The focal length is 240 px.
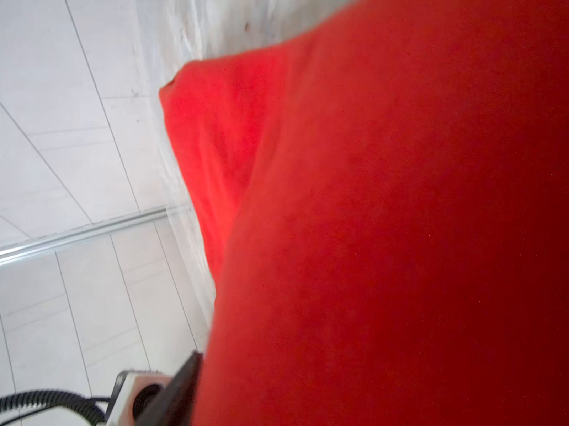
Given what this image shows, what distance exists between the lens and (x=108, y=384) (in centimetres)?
56.9

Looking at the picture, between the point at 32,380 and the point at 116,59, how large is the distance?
2.304 ft

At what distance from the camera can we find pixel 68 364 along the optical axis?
0.556 meters

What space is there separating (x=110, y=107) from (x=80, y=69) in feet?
0.237

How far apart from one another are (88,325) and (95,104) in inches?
20.98

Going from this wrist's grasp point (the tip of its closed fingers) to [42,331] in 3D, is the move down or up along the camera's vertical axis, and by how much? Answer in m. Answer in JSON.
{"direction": "down", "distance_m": 0.222}

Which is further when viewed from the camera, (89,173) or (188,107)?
(89,173)

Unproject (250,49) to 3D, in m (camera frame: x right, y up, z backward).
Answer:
(-0.016, 0.069, -0.111)

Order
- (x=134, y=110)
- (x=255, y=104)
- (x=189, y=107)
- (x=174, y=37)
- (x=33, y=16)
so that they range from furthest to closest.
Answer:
(x=134, y=110), (x=33, y=16), (x=174, y=37), (x=189, y=107), (x=255, y=104)

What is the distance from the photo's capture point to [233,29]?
0.119 meters

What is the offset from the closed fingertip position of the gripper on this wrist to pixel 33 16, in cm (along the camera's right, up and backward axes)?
(-28.0, 26.6, -18.3)

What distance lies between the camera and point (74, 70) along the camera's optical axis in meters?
0.339

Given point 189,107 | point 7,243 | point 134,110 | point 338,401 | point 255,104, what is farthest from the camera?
point 7,243

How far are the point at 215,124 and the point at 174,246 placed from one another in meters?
0.725

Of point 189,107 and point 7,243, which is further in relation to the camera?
point 7,243

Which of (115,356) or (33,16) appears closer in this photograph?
(33,16)

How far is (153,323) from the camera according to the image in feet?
2.146

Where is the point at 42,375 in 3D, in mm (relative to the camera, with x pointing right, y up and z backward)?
(-585, -365, -533)

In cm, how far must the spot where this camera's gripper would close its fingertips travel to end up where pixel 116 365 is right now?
73.4

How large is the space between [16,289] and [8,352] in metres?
0.140

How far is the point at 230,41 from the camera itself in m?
0.124

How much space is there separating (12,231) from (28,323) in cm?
21.9

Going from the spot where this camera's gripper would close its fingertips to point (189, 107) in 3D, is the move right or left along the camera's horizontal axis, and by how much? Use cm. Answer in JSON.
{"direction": "left", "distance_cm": 4.6}

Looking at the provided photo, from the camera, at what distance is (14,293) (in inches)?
22.31

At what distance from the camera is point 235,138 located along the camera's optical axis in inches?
4.07

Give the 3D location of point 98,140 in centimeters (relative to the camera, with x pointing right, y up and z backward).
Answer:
(-35.5, 12.9, -44.9)

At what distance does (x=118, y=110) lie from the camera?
16.68 inches
